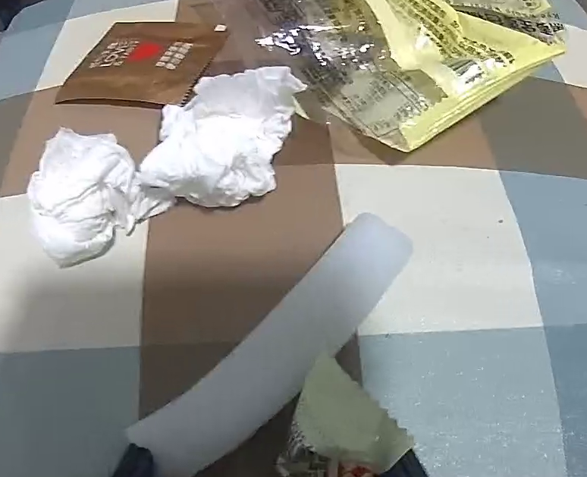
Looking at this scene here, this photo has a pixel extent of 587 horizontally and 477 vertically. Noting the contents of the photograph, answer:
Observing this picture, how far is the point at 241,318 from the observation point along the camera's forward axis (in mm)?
131

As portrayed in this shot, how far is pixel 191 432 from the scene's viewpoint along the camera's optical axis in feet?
0.359

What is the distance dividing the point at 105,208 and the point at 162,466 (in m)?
0.074

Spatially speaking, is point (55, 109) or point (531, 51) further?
point (55, 109)

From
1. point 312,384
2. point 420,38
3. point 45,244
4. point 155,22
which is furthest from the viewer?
point 155,22

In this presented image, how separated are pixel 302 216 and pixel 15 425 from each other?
11.0 cm

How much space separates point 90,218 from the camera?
0.415 ft

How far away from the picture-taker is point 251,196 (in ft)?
0.502

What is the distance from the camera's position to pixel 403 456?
0.095 meters

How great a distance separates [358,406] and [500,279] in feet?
0.230

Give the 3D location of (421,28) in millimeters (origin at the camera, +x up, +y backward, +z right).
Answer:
(87, -172, 51)

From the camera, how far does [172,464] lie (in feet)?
0.344

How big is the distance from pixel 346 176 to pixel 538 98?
0.359ft

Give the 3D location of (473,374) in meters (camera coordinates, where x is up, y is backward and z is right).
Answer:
(-0.037, -0.125, 0.053)

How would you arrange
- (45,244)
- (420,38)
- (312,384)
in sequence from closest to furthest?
(312,384) < (45,244) < (420,38)

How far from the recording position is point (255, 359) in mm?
123

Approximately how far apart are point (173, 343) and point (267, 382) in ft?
0.097

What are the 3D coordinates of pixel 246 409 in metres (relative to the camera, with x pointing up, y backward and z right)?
(-0.044, -0.114, -0.012)

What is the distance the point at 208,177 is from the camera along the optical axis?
0.132 m

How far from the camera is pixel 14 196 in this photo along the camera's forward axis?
15.3 cm

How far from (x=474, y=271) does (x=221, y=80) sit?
0.097 m

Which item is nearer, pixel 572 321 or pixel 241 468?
pixel 241 468

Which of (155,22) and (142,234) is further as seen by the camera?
(155,22)
